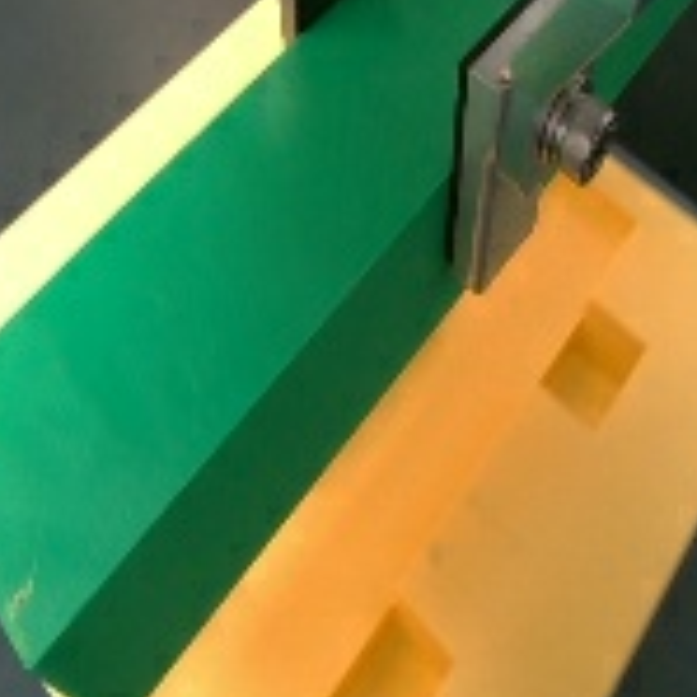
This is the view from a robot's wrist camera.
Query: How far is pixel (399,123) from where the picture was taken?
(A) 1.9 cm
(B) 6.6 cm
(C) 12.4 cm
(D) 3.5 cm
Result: (C) 12.4 cm
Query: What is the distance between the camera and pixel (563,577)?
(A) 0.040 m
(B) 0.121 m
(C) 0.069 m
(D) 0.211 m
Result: (D) 0.211 m
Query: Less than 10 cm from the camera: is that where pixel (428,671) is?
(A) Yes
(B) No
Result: (B) No
